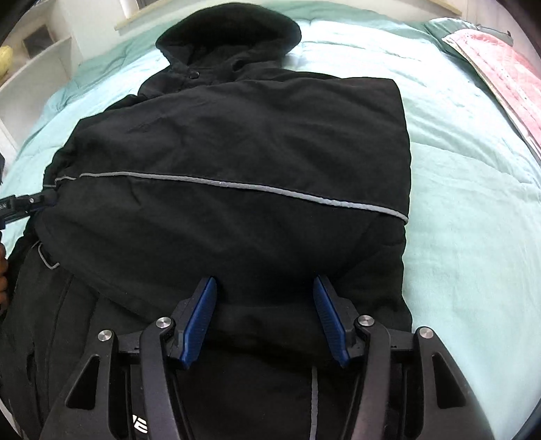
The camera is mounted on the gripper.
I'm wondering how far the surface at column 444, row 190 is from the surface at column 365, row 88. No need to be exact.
It's about 12 cm.

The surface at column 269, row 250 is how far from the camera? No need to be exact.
Roughly 10 cm from the viewpoint.

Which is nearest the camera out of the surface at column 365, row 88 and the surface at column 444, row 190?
Looks like the surface at column 365, row 88.

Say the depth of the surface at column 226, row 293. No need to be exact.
It's 11 cm away.

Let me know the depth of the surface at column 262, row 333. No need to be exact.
10 cm.

